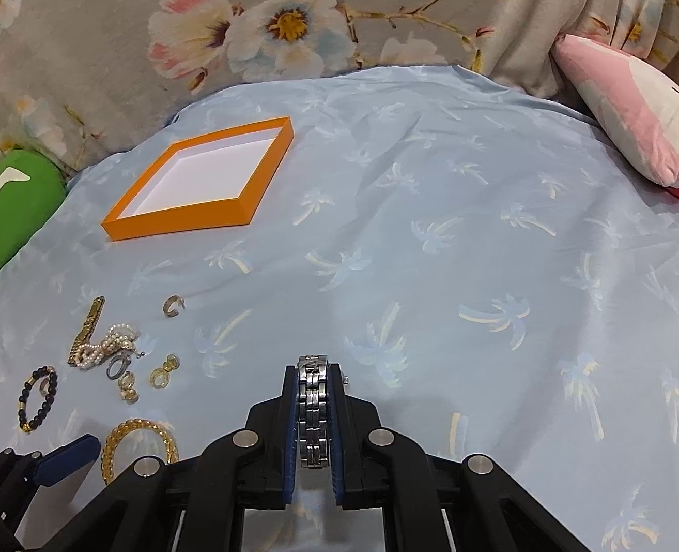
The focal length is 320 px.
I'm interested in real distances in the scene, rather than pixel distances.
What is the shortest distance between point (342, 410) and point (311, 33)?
0.580 m

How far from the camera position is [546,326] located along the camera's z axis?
6.83 inches

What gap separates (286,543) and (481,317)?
16.8cm

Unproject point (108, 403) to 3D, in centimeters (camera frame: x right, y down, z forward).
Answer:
(-16.5, 9.0, 17.1)

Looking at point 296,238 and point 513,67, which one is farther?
point 513,67

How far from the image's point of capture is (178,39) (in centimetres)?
39.5

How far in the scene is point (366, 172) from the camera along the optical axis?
0.332 metres

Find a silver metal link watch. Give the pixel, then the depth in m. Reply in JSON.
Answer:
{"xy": [313, 411], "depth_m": 0.098}

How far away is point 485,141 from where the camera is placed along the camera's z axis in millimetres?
367

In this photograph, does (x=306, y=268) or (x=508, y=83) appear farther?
(x=508, y=83)

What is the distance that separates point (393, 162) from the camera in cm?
32.5

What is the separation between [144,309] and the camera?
0.233 m

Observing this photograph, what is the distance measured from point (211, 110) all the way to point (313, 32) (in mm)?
228

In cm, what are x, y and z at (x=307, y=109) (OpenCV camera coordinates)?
(-4.5, -25.5, 44.2)

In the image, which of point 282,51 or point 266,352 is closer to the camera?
point 266,352

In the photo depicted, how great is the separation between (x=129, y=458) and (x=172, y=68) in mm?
610

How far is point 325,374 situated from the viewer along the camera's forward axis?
106 mm

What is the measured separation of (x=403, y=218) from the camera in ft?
0.868
